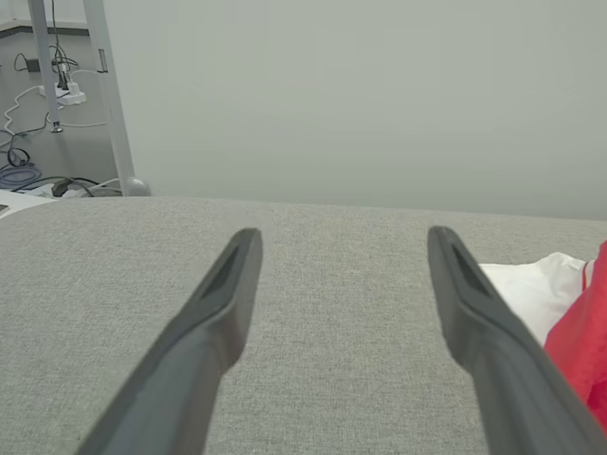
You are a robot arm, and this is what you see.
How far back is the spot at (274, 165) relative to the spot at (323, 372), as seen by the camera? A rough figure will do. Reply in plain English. The spot at (274, 165) sits 423mm further back.
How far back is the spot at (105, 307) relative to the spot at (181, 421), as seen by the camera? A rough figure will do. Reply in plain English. The spot at (105, 307) sits 256mm further back.
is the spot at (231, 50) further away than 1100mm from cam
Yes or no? No.
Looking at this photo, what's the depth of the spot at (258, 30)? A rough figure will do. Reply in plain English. It's 578mm away.
